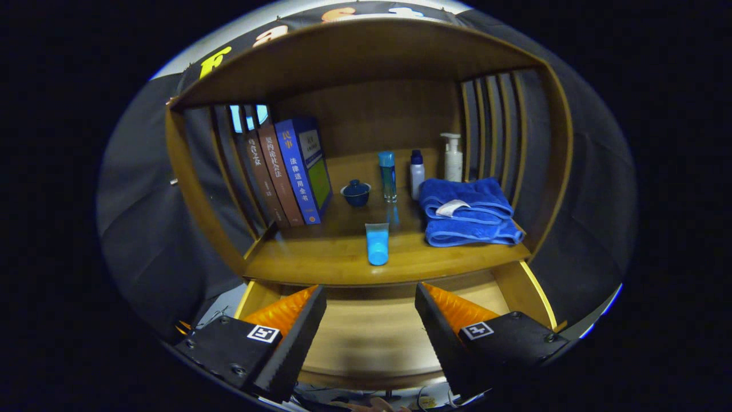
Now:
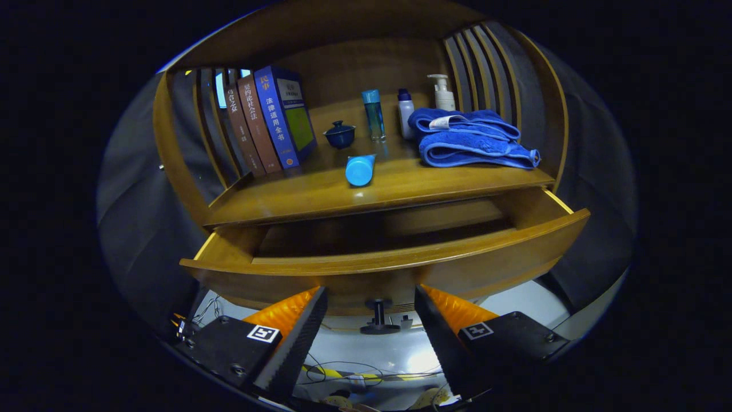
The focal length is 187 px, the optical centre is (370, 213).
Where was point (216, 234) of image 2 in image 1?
[254, 283]
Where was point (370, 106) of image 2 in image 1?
[385, 169]
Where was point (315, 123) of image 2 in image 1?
[332, 174]
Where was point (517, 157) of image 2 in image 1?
[503, 237]
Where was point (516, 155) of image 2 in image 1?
[503, 235]
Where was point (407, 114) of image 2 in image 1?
[417, 181]
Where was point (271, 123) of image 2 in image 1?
[295, 184]
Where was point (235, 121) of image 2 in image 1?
[259, 175]
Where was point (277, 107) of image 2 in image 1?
[300, 167]
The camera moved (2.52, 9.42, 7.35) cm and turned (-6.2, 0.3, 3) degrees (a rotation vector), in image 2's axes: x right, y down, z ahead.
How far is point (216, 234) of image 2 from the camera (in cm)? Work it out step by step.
Match in image 1: (254, 283)
Lens distortion: too large to triangulate
Depth by eye ≈ 21.5 cm
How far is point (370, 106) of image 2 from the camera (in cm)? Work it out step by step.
Match in image 1: (385, 169)
Lens distortion: too large to triangulate
Depth by eye ≈ 33.1 cm
